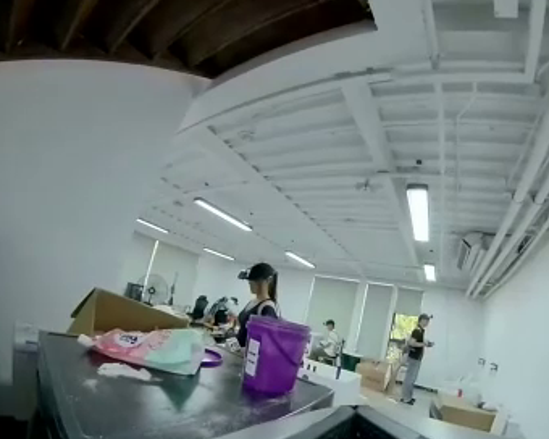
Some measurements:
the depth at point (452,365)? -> about 2.99 m
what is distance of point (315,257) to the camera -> about 4.46 m
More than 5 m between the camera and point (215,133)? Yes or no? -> no
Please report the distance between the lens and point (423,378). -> about 3.21 m
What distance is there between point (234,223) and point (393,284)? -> about 3.13 m
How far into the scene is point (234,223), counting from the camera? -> about 4.27 m
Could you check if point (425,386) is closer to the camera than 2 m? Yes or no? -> no
